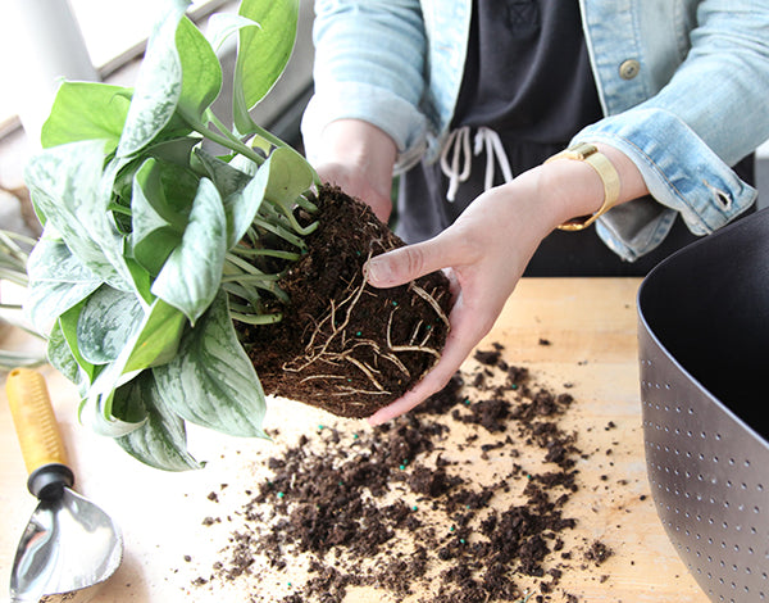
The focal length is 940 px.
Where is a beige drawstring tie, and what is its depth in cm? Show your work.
Location: (467, 159)
Edge pixels: (441, 169), (503, 146)
Size in the image = sqrt((503 - 441)^2 + (169 - 146)^2) = 66 px
Real size ≈ 5.8 cm
Depth = focal length * real size / size in the image = 940 * 5.8 / 66 = 82.6 cm
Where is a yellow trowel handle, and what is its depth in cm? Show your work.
Location: (37, 433)
Edge pixels: (19, 368), (54, 495)
Size in the image = sqrt((54 - 19)^2 + (495 - 368)^2) = 132 px
Real size ≈ 9.9 cm
Depth = focal length * real size / size in the image = 940 * 9.9 / 132 = 70.5 cm
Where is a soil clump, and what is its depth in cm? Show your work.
Location: (347, 320)
Edge pixels: (335, 412), (365, 207)
Size in the image = sqrt((365 - 335)^2 + (412 - 207)^2) = 207 px
Real size ≈ 12.6 cm
Depth = focal length * real size / size in the image = 940 * 12.6 / 207 = 57.2 cm
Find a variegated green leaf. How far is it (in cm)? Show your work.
Location: (214, 377)
Edge pixels: (200, 318), (232, 434)
Size in the image = sqrt((232 - 200)^2 + (434 - 318)^2) = 120 px
Real size ≈ 6.1 cm
Depth = focal length * real size / size in the image = 940 * 6.1 / 120 = 47.8 cm
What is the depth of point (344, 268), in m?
0.553
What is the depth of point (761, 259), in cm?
56.7
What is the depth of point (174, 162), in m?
0.501
